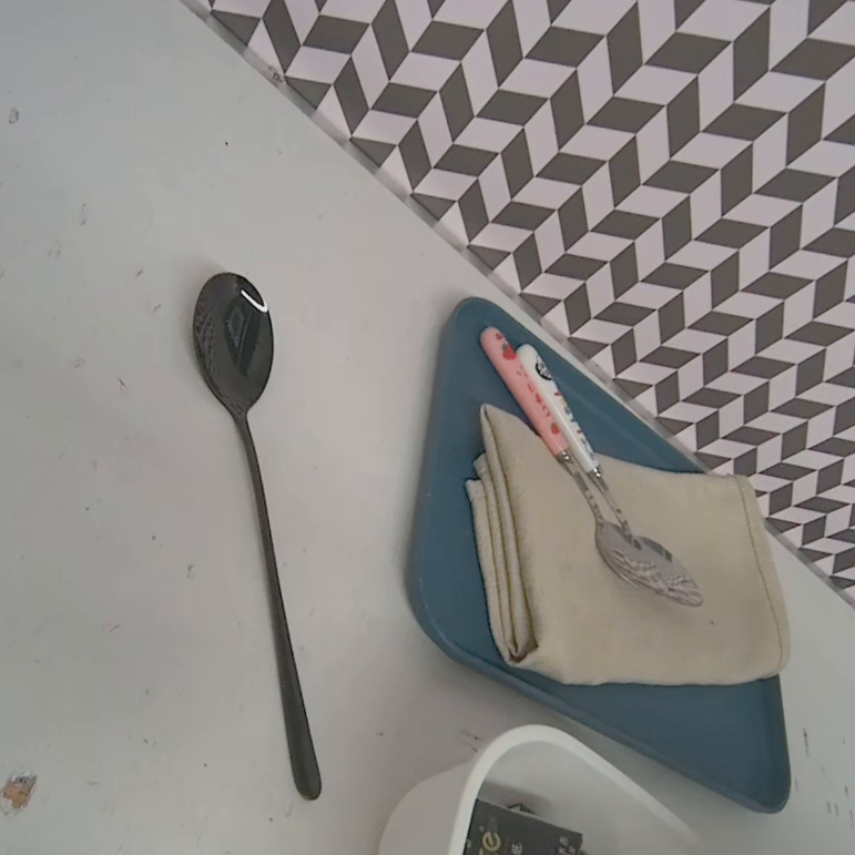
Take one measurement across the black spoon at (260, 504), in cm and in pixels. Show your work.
Real size ≈ 21.6 cm
Edges: (222, 274), (310, 798)
Size in pixels = √((310 - 222)² + (798 - 274)²) = 531 px
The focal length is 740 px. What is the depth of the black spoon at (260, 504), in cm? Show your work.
Distance from the camera = focal length · real size / size in pixels = 740 · 21.6 / 531 = 30.1 cm
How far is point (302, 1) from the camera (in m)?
0.403
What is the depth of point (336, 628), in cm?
33.3
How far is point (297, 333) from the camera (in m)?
0.377
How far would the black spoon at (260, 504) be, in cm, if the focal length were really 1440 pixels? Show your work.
Distance from the camera = focal length · real size / size in pixels = 1440 · 21.6 / 531 = 58.6 cm
